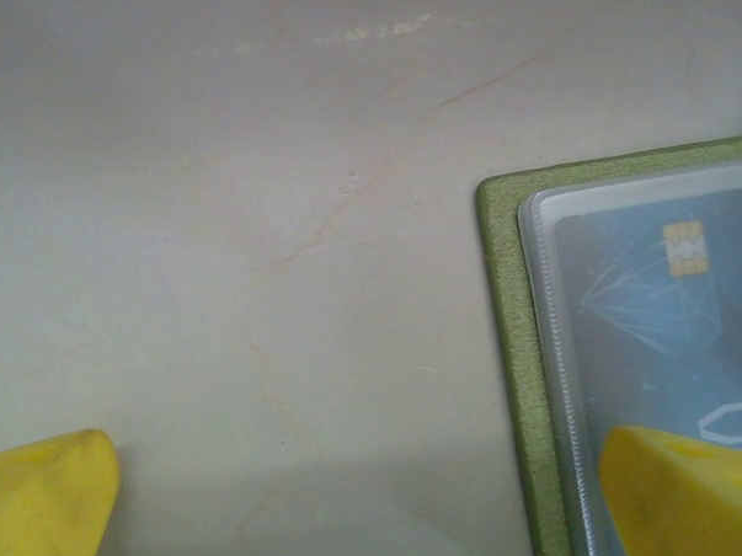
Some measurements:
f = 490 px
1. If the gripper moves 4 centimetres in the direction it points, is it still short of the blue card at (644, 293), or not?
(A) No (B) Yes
A
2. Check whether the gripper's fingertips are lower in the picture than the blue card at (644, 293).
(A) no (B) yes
B
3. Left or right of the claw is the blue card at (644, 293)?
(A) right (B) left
A
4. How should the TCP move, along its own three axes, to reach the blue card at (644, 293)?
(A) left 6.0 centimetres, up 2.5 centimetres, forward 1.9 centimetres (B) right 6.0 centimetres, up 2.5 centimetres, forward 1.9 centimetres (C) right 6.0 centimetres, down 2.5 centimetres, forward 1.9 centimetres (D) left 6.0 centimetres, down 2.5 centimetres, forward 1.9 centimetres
B
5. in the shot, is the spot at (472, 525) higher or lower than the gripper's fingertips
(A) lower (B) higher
A
